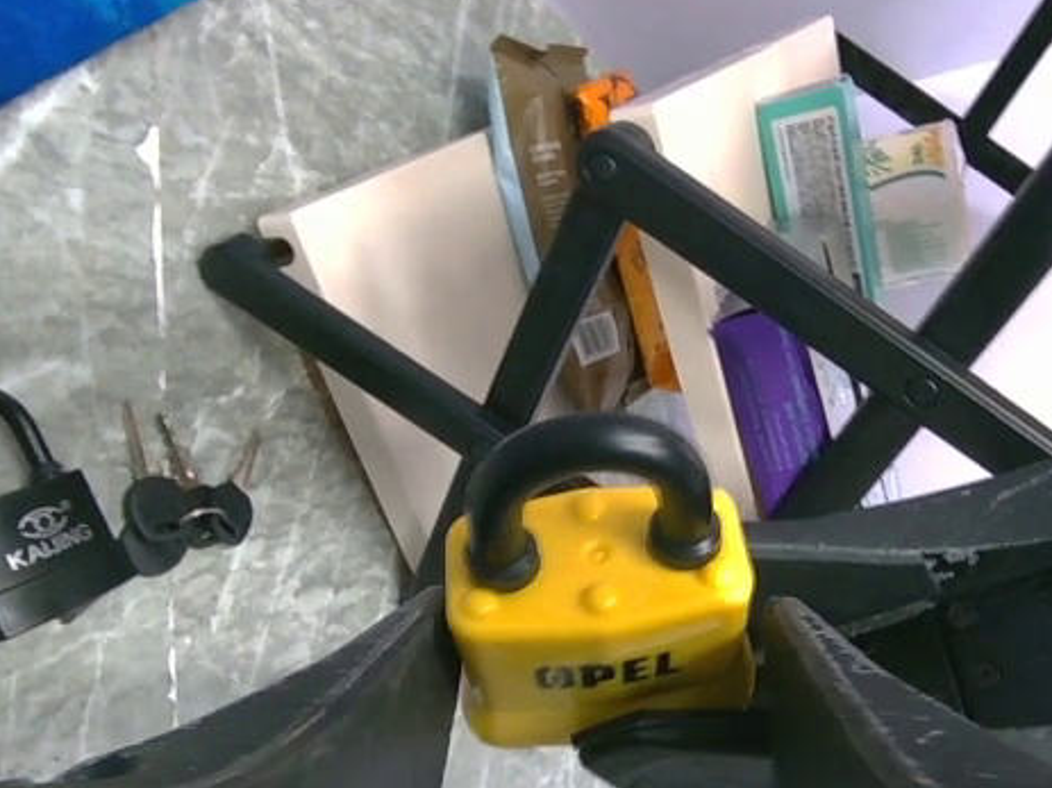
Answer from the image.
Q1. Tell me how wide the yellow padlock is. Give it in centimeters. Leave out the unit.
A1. 4.4

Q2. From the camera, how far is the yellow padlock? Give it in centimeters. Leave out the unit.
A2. 12.4

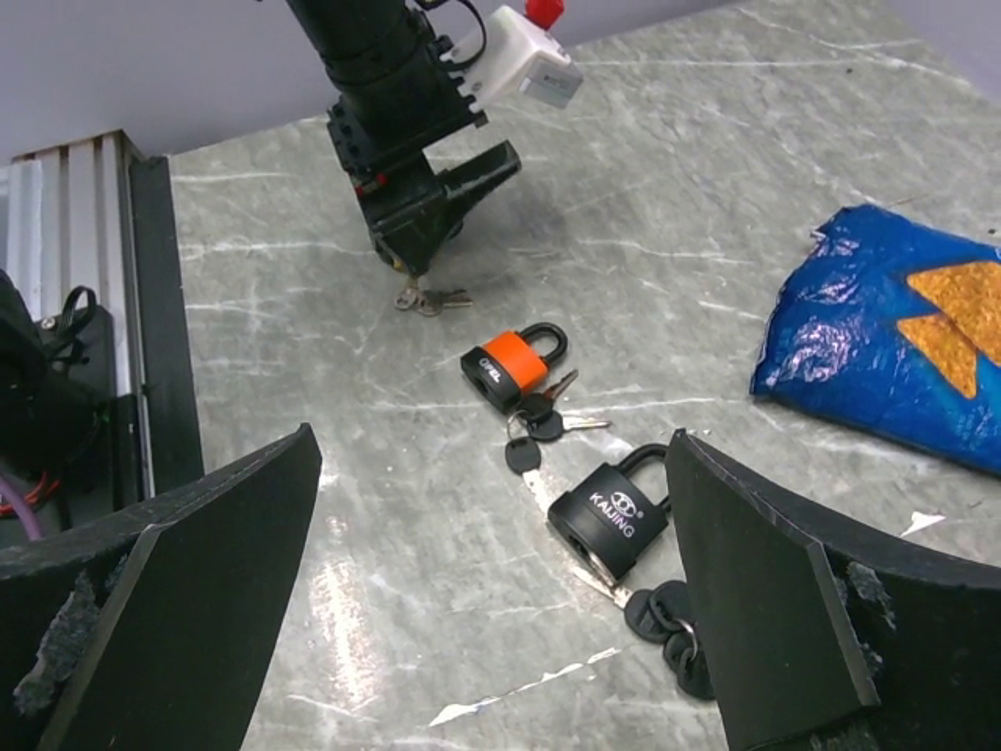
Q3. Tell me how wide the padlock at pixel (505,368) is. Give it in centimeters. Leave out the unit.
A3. 4.3

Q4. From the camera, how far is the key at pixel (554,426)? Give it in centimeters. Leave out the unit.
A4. 40.6

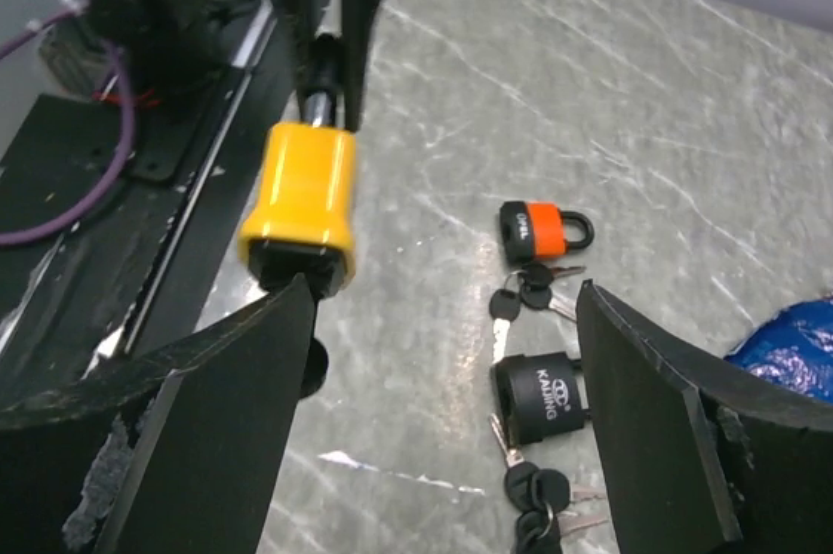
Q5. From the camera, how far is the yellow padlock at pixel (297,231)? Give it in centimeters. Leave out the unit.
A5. 14.1

